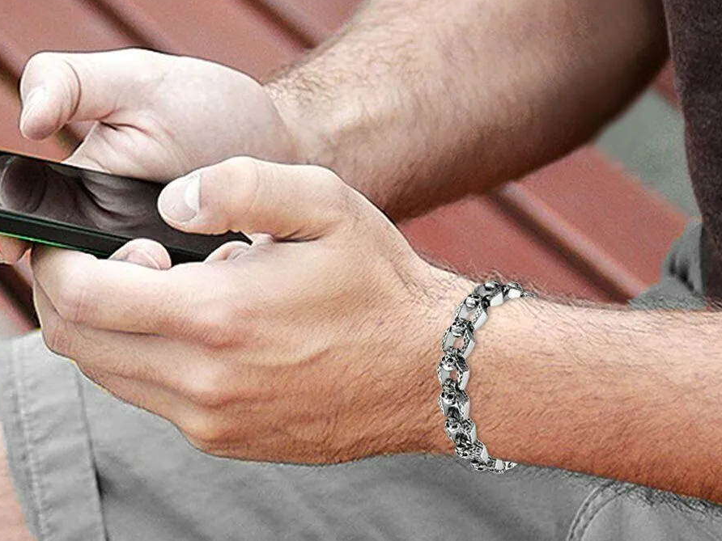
**Question:** How wide must the gripper open to fit around the silver bracelet?
**Answer:** around 11 millimeters

